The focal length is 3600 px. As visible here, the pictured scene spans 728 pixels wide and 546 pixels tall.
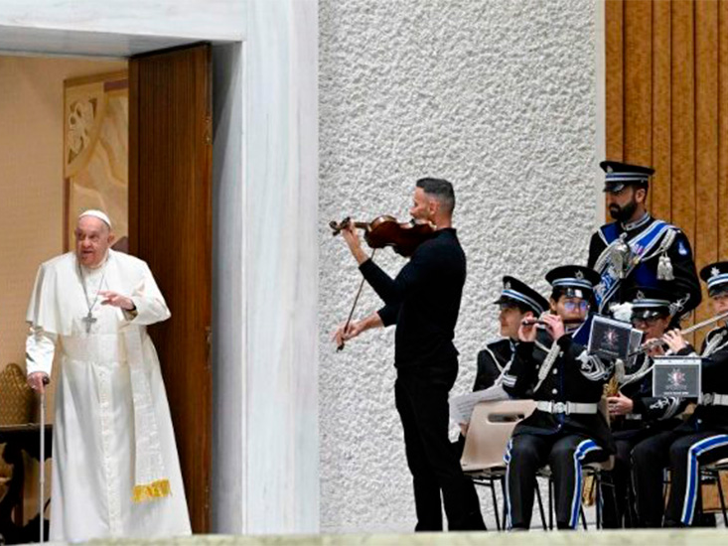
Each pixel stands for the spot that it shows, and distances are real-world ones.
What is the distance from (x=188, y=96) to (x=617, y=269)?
245 cm

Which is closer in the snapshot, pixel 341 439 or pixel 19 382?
pixel 341 439

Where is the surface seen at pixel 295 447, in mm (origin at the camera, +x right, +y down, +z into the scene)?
(-365, 930, 19219)

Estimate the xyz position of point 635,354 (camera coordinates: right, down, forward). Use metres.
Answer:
(1.30, 0.39, 17.33)

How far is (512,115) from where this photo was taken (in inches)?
842

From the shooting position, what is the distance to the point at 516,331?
18140 millimetres

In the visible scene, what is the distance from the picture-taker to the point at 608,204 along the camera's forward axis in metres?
22.0

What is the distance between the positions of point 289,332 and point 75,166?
6141 mm

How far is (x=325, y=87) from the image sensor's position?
2009 cm

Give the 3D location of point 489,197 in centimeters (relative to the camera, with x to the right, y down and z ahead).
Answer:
(74, -45, 2123)

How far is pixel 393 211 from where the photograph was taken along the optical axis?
20.4 metres

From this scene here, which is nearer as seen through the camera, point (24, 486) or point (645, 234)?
point (645, 234)

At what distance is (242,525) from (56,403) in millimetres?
1306

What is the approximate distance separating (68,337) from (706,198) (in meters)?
6.03

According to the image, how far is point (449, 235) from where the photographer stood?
55.1 feet

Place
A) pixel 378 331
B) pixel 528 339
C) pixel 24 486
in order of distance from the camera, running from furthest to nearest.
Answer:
pixel 24 486 → pixel 378 331 → pixel 528 339

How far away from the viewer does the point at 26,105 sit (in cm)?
2608

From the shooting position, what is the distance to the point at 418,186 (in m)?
17.0

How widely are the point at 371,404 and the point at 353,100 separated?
1717 mm

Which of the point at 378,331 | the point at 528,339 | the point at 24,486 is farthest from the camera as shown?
the point at 24,486

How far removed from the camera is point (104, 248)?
1839 cm

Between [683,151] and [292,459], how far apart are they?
486 cm
